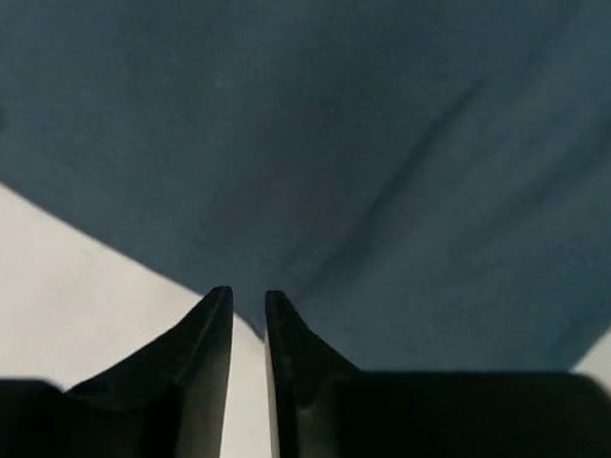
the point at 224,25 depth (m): 0.223
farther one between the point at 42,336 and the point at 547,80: point at 42,336
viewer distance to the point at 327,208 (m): 0.252
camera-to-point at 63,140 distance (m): 0.239
